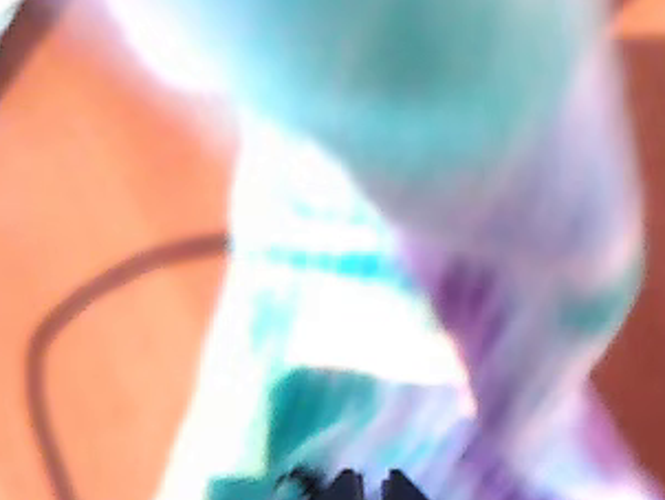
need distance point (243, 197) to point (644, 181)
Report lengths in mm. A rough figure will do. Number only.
63
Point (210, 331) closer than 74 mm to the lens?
No
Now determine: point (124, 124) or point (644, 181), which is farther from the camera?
point (124, 124)
